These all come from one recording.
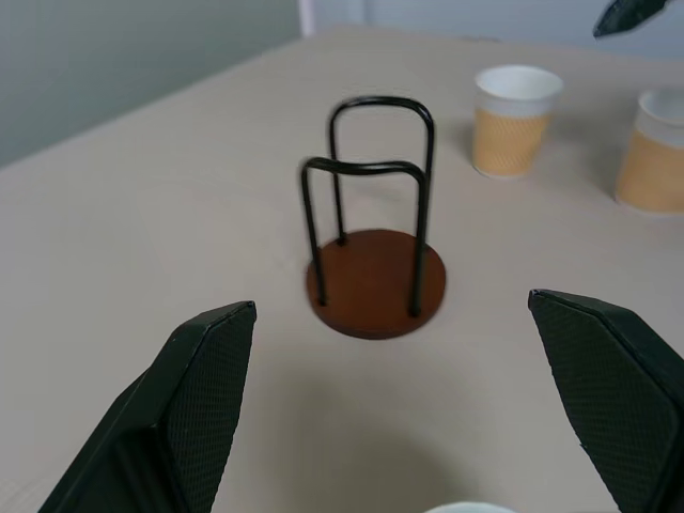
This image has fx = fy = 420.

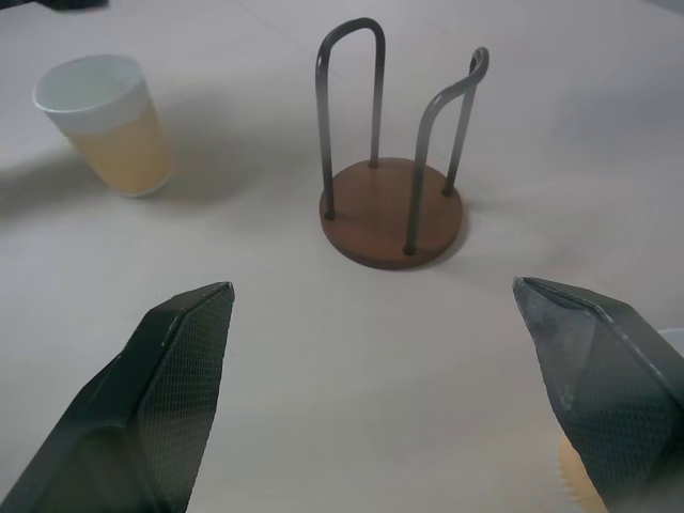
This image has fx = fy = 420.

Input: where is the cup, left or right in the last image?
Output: left
